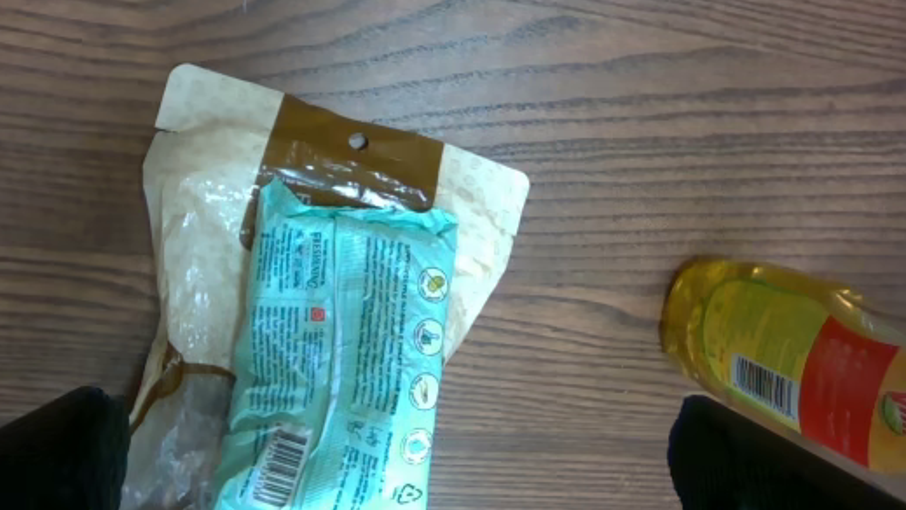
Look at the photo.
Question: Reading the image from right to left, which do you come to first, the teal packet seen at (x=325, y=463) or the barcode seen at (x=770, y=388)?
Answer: The barcode

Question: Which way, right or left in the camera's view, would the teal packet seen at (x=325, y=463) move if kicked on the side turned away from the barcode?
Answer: Right

